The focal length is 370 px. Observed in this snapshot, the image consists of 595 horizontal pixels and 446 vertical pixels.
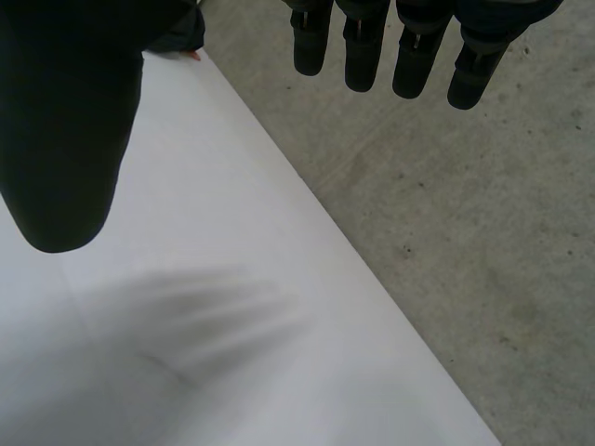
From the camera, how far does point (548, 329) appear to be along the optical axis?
54.7 centimetres

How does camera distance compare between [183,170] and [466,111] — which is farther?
[466,111]

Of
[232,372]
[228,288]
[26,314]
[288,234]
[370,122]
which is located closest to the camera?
[26,314]

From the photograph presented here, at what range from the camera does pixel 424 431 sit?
399 millimetres

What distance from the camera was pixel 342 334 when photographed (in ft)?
1.348

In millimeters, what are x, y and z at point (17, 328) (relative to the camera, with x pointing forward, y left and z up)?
(172, 132, -52)

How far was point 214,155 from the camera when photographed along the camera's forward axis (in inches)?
19.04

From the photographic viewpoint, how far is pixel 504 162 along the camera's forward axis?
0.586m

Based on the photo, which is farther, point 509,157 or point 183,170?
point 509,157

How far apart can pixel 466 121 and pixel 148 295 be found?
58.0 centimetres

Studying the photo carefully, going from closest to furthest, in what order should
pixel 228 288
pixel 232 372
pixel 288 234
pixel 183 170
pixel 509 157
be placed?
pixel 232 372, pixel 228 288, pixel 183 170, pixel 288 234, pixel 509 157

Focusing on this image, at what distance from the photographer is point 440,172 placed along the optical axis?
2.073ft

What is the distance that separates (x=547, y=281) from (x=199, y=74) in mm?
698

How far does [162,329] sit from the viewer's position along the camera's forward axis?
232 mm

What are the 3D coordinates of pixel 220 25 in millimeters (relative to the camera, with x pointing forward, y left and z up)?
(882, 178, 472)

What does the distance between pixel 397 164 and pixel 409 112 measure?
0.096m

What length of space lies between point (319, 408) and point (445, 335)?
1.313ft

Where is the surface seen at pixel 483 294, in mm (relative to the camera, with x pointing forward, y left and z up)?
(590, -307, -120)

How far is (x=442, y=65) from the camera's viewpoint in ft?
2.089

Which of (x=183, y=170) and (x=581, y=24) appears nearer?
(x=183, y=170)

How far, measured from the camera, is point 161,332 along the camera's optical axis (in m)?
0.229

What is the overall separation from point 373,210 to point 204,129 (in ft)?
1.108

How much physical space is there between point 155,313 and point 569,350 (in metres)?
0.593
